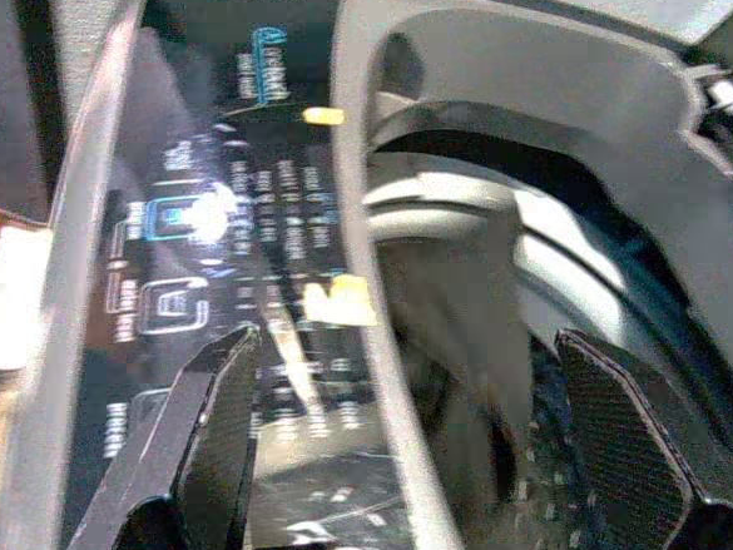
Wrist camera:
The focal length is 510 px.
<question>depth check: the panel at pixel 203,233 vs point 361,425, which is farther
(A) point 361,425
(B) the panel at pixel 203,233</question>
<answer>B</answer>
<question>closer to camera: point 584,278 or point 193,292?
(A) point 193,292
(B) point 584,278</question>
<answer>A</answer>
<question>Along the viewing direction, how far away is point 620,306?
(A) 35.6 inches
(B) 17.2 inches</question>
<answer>B</answer>
